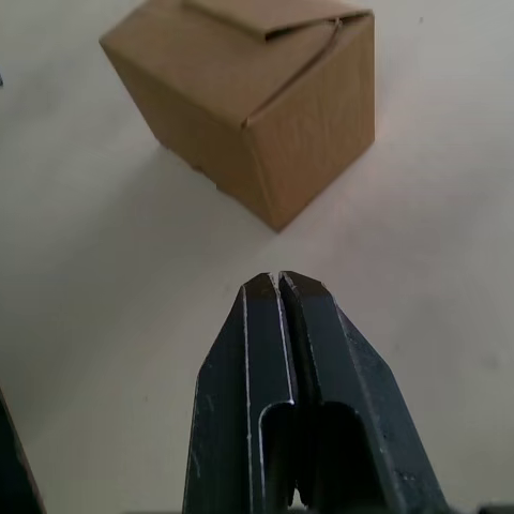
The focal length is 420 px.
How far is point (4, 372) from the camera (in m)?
0.195
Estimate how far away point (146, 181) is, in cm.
22.4
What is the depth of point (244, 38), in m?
0.159
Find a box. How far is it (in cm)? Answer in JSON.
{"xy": [256, 88], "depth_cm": 14.3}
